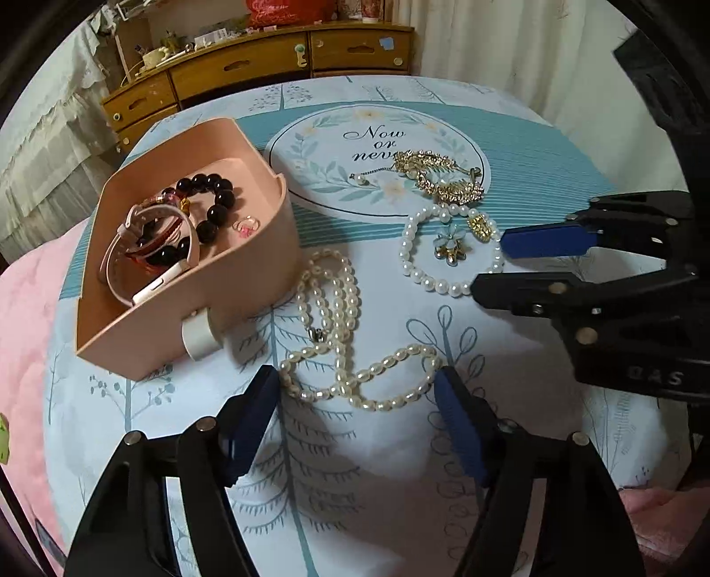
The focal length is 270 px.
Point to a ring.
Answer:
(246, 226)

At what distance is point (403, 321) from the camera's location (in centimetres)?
13.7

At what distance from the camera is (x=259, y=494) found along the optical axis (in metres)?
0.10

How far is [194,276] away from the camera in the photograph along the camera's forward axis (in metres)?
0.10

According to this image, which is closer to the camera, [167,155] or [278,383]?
[278,383]

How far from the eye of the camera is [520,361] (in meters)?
0.13

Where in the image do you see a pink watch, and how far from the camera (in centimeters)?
(147, 248), 13.6 centimeters

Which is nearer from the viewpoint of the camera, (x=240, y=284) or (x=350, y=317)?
(x=240, y=284)

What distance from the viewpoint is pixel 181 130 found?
0.27m

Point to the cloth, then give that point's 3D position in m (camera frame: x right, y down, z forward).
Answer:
(554, 155), at (0.252, -0.182, 0.236)

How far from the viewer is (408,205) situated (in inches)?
6.97

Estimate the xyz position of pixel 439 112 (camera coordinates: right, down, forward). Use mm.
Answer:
(104, -228, 261)

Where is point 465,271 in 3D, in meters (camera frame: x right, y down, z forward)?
(0.066, -0.017, 0.152)

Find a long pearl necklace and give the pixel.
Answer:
(337, 310)

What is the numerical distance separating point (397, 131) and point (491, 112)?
7.51 inches

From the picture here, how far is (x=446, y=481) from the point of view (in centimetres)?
10.0

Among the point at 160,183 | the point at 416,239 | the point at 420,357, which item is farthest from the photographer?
the point at 160,183

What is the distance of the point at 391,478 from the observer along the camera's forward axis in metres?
0.10

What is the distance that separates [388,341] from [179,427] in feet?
0.39

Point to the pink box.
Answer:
(275,248)

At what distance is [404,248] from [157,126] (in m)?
0.46

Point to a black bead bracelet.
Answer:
(213, 199)

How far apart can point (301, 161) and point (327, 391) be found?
180 mm
